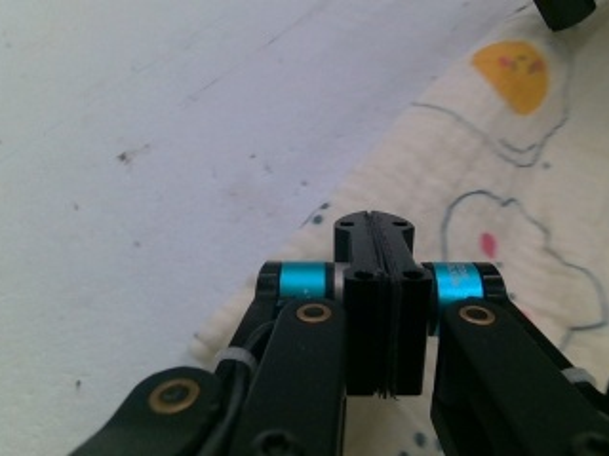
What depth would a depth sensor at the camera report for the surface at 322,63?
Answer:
20.0 cm.
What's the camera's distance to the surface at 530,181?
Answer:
15.4 cm.
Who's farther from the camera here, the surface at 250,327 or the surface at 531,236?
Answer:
The surface at 531,236.
